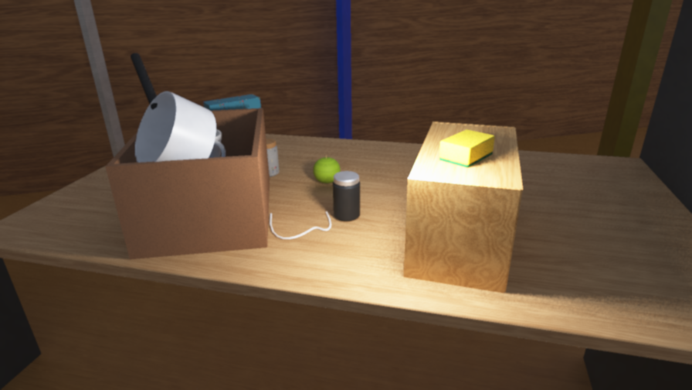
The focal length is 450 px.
Is distance camera to the sponge at (466, 148) smaller than 1000 mm? Yes or no?
yes
What's the depth of the pot at (160, 123) in this frame? (in mm) Leave out the unit.
1045
How far into the scene is pixel (249, 225), counting from the camera? (in mm) Leave out the unit.
1002
ok so pixel (293, 343) and pixel (120, 162), which one is further away from the camera in this shot
pixel (293, 343)
Please tell me whether pixel (395, 188) or the jar at (347, 196) is farther from the camera.
pixel (395, 188)
Which is more close to camera, pixel (206, 200) or pixel (380, 209)?
pixel (206, 200)
Checking: how far is pixel (357, 189) from my camera right now? (in mm) Leave out the unit.
1105
How long would a straight line from the pot at (160, 123) to the sponge at (466, 148) be? (in mm) Leave out the unit.
688
